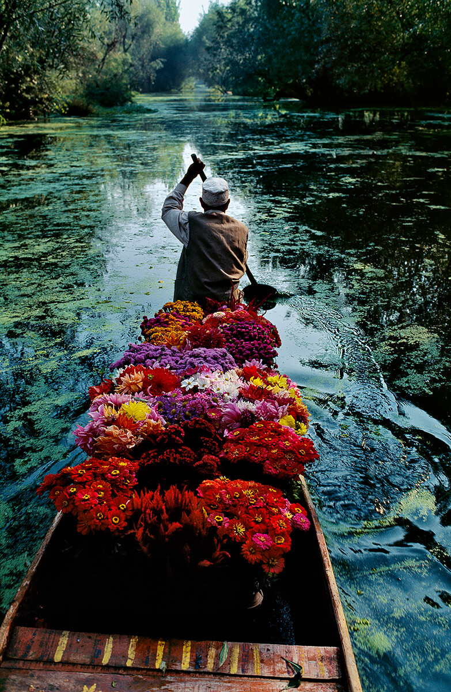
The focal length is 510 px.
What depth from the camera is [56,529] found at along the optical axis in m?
2.12

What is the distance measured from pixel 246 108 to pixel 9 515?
36.5 meters

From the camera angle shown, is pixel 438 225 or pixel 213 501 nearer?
pixel 213 501

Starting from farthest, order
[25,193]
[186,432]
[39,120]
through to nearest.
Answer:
[39,120]
[25,193]
[186,432]

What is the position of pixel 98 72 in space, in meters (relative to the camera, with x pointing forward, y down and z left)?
(36.44, -19.51, 9.09)

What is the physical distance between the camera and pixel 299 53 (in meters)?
30.4

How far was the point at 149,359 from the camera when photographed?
3.29m

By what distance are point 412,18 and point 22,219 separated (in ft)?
68.9

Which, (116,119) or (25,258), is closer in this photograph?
(25,258)

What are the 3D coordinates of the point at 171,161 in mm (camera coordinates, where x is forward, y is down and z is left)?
(14180, -5113, 1488)

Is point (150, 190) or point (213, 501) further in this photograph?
point (150, 190)

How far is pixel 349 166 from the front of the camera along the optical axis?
43.4ft

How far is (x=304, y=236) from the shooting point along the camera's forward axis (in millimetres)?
8047

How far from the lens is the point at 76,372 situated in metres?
4.31

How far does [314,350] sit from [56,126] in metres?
24.3

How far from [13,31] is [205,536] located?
1746cm

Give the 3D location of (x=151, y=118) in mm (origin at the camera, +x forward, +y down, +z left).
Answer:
(29156, -12982, 4245)

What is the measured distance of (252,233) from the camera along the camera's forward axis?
322 inches

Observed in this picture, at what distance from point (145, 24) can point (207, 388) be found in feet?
220

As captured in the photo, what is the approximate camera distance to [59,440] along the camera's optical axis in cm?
350

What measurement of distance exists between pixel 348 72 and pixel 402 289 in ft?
77.1

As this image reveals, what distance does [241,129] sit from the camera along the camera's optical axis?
22375mm

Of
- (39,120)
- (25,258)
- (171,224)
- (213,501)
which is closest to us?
(213,501)
